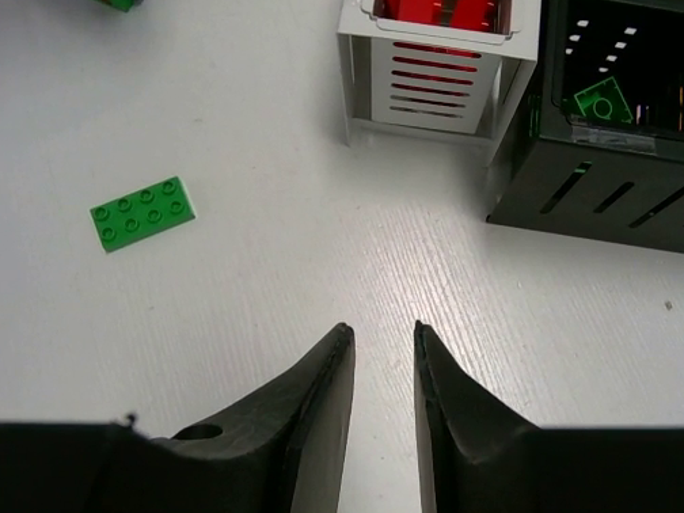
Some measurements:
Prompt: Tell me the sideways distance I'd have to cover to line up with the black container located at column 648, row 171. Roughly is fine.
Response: right 5 inches

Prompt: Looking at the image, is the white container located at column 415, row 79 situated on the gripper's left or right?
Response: right

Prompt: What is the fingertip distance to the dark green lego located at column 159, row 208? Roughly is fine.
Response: about 11 inches

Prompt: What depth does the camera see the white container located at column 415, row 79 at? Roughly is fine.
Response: about 13 inches

